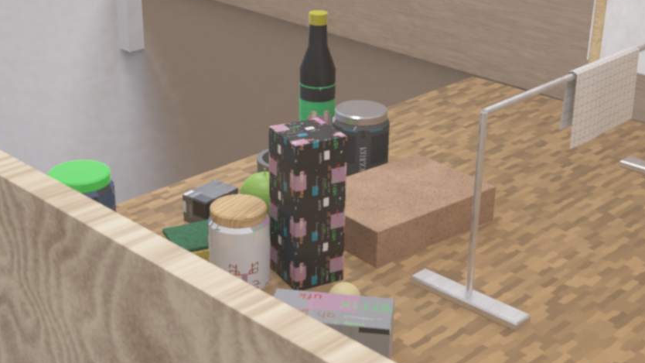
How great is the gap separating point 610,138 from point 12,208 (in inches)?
52.53

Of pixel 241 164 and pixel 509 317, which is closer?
pixel 509 317

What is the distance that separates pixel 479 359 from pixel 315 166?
293mm

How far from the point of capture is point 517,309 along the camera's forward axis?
3.838 feet

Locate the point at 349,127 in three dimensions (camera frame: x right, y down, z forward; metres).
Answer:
(0.042, -0.082, 1.483)

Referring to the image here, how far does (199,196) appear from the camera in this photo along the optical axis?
1.374 m

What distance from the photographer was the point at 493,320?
1.164m

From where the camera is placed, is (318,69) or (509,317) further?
(318,69)

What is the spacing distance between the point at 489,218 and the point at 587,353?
337 millimetres

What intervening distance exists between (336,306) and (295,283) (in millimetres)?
168

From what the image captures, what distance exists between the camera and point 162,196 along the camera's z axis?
147.5 cm

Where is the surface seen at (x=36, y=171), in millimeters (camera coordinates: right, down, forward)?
(-172, -6, 587)

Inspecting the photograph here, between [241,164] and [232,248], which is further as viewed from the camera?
[241,164]

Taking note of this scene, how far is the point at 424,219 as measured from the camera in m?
1.313

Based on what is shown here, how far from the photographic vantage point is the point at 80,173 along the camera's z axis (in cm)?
123.1

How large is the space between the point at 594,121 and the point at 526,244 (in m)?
0.193

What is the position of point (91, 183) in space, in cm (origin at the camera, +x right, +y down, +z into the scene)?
(-28.6, 0.2, 121.0)

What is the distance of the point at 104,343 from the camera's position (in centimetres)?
54.8

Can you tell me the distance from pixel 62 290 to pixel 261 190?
2.638 feet

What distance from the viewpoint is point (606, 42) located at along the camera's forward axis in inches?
92.37

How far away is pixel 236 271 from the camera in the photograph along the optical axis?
3.911ft
